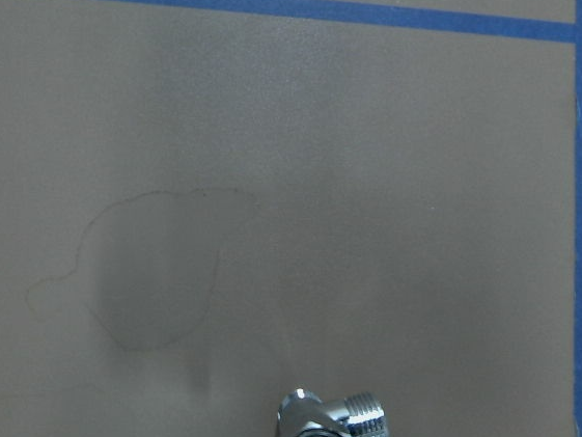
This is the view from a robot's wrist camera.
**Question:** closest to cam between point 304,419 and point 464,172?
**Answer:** point 304,419

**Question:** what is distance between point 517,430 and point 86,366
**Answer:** 19.1 cm

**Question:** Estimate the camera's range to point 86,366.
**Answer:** 20.3 cm

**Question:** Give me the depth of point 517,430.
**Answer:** 21.4 cm

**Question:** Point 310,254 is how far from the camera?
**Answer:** 21.6 cm

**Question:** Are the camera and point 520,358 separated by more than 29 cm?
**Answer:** no

